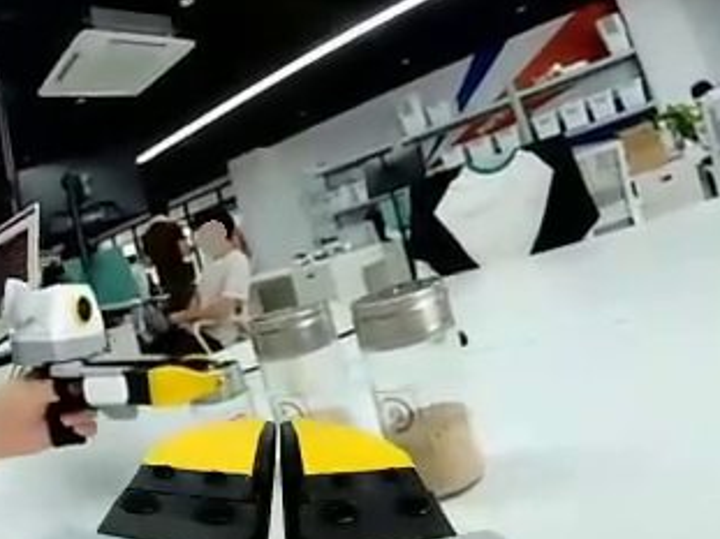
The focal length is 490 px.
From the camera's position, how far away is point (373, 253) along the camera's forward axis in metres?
4.257

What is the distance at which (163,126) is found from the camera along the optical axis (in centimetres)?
471.9

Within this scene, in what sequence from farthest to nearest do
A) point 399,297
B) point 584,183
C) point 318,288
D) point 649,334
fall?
1. point 318,288
2. point 584,183
3. point 649,334
4. point 399,297

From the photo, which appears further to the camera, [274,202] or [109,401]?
[274,202]

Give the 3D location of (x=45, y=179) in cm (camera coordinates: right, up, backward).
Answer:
(-142.4, 38.0, -186.6)

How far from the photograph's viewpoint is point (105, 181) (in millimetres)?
2057

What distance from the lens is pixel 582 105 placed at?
14.426ft

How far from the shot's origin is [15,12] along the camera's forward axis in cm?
221.1

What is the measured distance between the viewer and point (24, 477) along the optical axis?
1.252 ft

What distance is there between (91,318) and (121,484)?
0.152 metres

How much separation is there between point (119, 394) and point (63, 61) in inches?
127.70

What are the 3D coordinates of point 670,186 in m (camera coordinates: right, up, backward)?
(1.724, 0.374, -2.269)

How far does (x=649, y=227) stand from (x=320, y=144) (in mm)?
4860

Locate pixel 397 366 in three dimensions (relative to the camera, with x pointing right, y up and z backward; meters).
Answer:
(0.020, -0.051, -0.254)

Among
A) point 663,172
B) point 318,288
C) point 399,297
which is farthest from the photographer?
point 318,288

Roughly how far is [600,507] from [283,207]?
5.458 m

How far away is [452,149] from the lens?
5273mm

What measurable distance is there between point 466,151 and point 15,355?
5.248 metres

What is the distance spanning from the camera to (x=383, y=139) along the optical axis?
5.282 m

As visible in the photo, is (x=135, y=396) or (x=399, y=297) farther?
(x=135, y=396)

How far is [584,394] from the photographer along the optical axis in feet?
1.074

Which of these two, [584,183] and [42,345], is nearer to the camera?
[42,345]

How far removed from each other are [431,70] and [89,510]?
567.7cm
